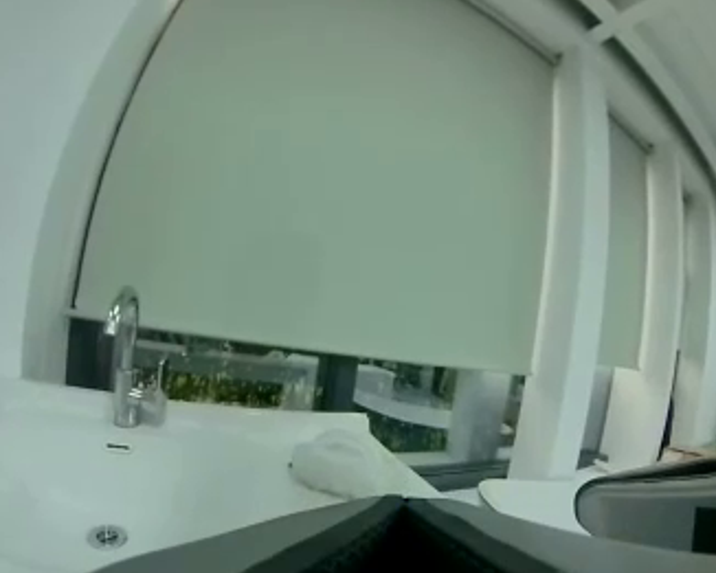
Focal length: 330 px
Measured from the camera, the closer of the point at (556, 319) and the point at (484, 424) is the point at (556, 319).
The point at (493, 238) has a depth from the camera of 114.8 cm.
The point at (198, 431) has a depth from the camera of 59.0 cm.
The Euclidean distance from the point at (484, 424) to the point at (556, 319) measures 66.0 cm.
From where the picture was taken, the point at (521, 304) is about 118.6 cm away.
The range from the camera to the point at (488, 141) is 116.8 cm.
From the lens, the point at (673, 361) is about 135.8 cm away.
